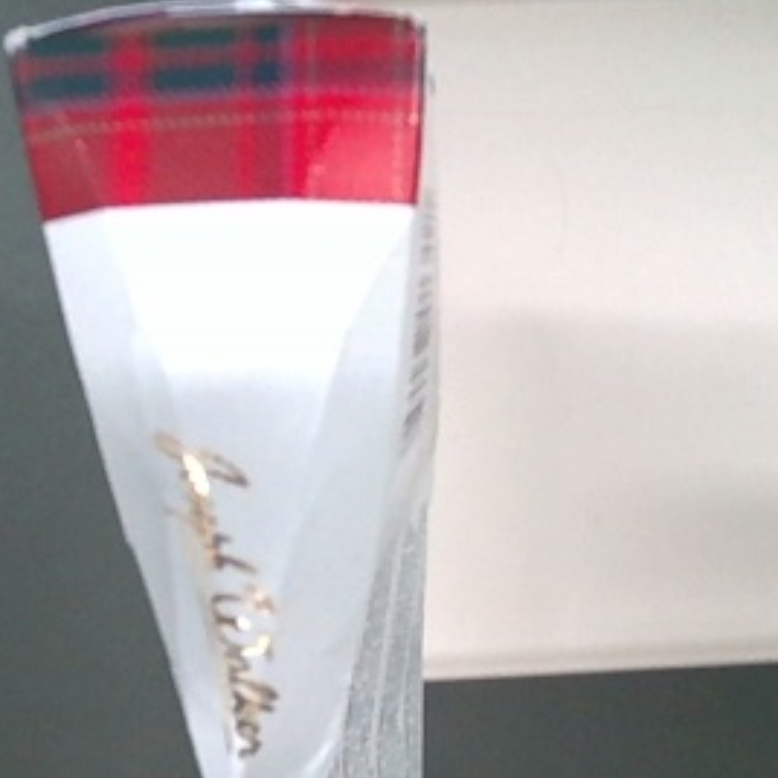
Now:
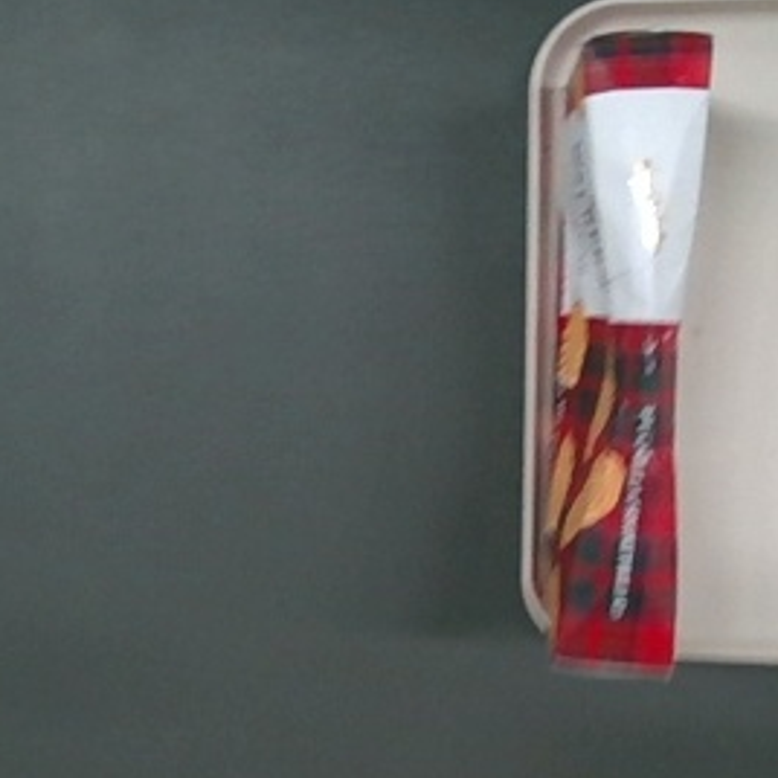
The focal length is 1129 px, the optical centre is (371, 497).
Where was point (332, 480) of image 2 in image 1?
[59, 507]
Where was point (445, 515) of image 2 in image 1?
hidden
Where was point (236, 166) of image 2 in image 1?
out of view
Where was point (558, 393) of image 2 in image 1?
hidden
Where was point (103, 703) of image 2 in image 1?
out of view
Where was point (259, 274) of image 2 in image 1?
out of view
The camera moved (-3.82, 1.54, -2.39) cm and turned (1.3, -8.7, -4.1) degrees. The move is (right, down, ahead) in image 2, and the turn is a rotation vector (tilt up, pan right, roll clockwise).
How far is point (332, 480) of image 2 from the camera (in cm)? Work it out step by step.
Match in image 1: (59, 507)
Lens distortion: small
With the camera's turn undone = (59, 507) rotated by (-1.3, 8.7, 4.1) degrees = (236, 516)
Disparity in x = 236 - 332 = -96 px
Pixels from centre = 236 - 371 = -135 px
Depth = (focal length * move right - pixels from centre * move ahead) / disparity = (1129 * (-3.82) - (-135) * (-2.39)) / (-96) = (-4312.78 - 322.65) / (-96) = -4635.43 / (-96) = 48.3 cm
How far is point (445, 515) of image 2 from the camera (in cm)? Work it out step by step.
Match in image 1: hidden, so can't triangulate
Depth ~ 48.0 cm
